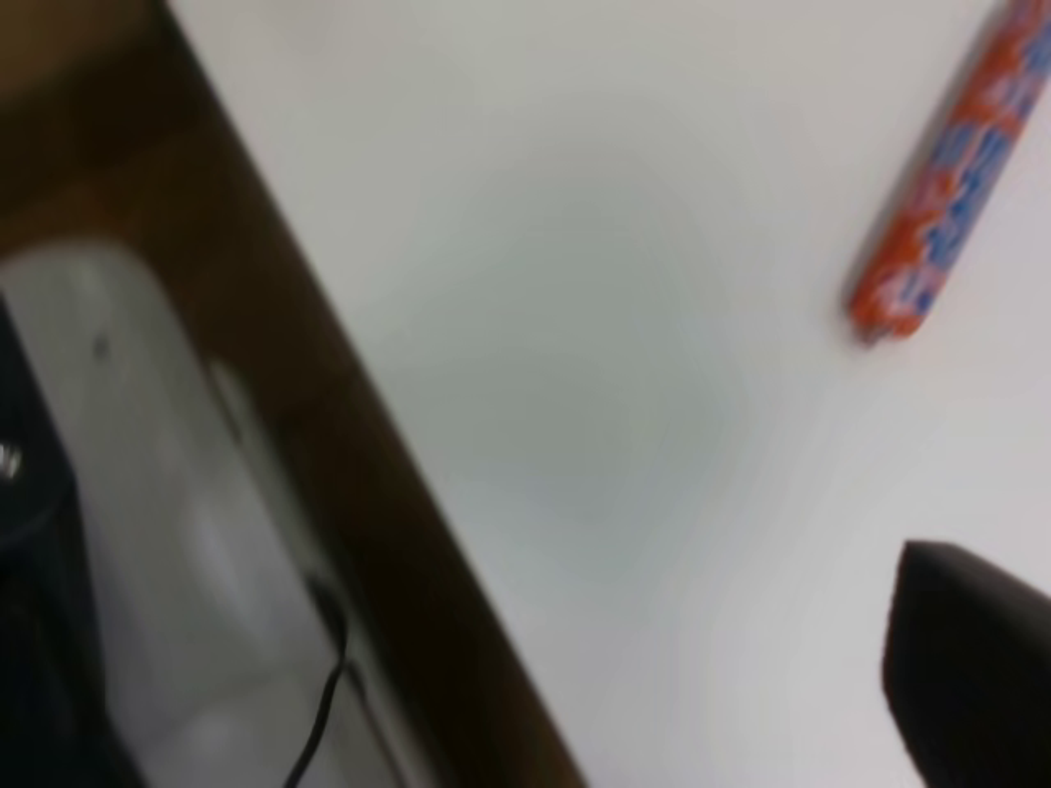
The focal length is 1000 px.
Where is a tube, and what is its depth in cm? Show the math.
Location: (946, 181)
Edge pixels: (930, 156), (991, 188)
Span in pixels = sqrt((991 - 930)^2 + (188 - 156)^2) = 69 px
True span: about 2.4 cm
Distance from the camera = focal length * true span / span in pixels = 1000 * 2.4 / 69 = 34.8 cm
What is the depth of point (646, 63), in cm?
40.3
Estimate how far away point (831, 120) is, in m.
0.392
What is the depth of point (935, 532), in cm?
34.1
